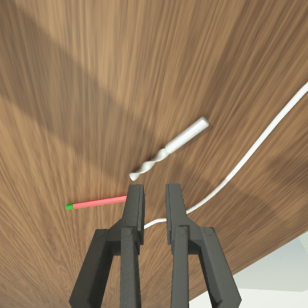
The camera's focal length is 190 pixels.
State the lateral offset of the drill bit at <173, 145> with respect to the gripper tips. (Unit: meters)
right: 0.020
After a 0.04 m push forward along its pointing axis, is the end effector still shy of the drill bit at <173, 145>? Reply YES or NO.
YES.
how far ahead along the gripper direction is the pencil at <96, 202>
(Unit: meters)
0.082
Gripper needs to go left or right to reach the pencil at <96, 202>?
left
